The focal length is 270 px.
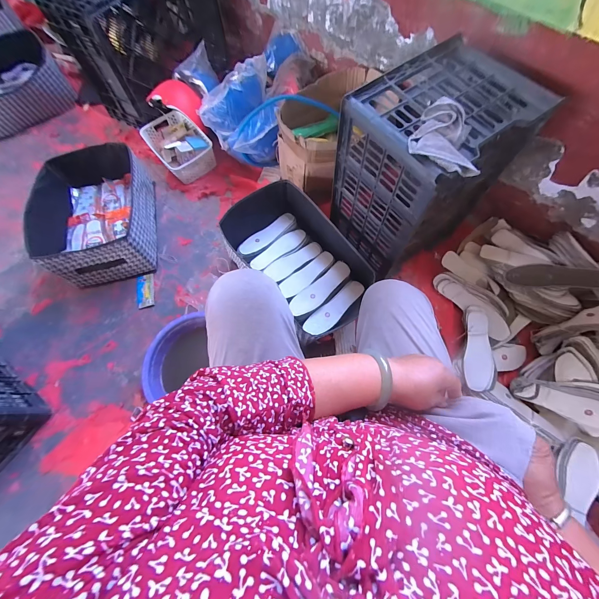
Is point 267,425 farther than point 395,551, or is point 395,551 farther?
point 267,425

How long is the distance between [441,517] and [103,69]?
150.9 centimetres

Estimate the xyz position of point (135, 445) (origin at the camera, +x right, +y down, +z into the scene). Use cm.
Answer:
(-12.9, 11.6, 21.6)

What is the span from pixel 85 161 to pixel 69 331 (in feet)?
2.00

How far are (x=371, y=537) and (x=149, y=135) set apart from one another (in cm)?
139.5

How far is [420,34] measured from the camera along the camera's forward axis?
0.75 m

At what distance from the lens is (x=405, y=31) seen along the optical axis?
773mm

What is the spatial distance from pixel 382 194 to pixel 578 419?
75.8 cm

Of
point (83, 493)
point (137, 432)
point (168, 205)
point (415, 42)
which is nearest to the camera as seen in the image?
point (83, 493)

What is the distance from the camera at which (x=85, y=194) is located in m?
1.01

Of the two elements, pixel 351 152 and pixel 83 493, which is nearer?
pixel 83 493

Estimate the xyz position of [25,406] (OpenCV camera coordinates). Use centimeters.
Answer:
(-77.3, 30.3, 77.3)

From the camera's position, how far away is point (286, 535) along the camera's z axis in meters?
0.16

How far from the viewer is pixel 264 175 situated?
109.9 centimetres

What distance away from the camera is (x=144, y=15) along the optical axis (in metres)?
1.10

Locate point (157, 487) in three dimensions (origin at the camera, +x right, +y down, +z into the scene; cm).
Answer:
(-9.8, 13.0, 18.9)

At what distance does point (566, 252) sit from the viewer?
78.5 cm

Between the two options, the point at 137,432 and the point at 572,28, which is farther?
the point at 572,28

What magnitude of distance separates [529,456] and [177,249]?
1.05 m

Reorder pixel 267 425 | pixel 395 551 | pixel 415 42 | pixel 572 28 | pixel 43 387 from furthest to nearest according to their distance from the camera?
1. pixel 43 387
2. pixel 415 42
3. pixel 572 28
4. pixel 267 425
5. pixel 395 551

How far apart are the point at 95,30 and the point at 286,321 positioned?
1147 mm

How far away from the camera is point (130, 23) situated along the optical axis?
43.86 inches

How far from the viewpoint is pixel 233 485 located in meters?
0.19
